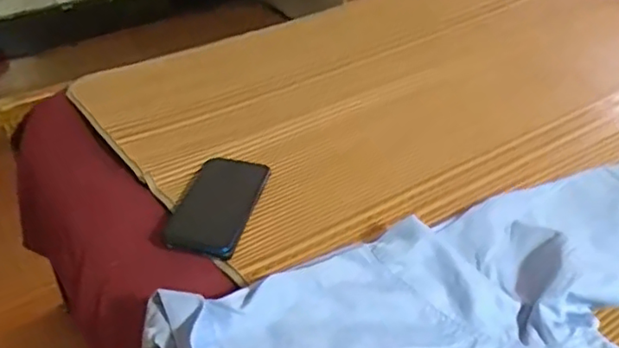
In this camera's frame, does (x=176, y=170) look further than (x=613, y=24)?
No

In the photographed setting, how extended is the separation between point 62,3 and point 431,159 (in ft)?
5.837

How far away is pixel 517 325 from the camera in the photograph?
1.832ft

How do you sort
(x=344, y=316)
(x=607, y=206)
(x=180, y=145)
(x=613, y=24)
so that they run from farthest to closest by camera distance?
(x=613, y=24) → (x=180, y=145) → (x=607, y=206) → (x=344, y=316)

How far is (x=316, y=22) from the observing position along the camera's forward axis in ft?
3.619

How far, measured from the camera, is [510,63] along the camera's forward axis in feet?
3.148

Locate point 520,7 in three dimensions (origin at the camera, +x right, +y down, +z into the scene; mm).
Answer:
(381, -301, 1112)

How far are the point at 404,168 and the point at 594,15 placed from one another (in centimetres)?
56.8

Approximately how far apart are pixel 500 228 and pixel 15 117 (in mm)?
717

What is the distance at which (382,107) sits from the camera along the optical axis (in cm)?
86.1

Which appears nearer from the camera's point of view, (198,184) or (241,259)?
(241,259)

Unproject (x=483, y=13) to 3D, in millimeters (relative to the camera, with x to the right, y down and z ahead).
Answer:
(314, -289, 1108)

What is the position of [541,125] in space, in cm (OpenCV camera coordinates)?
(31.2, -6.6, 82.7)

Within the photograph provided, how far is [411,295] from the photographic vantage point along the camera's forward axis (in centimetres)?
57.0

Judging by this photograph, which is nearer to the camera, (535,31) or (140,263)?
(140,263)

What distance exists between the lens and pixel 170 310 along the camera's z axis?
1.707 feet

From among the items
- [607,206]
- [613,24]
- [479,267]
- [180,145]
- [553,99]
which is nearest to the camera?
[479,267]

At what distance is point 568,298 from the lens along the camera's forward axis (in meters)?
0.551

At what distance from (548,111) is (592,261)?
0.343 metres

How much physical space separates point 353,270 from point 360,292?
2.2cm

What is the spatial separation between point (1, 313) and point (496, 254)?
3.326 feet

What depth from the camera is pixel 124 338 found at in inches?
25.24

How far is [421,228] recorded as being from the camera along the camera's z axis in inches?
23.58
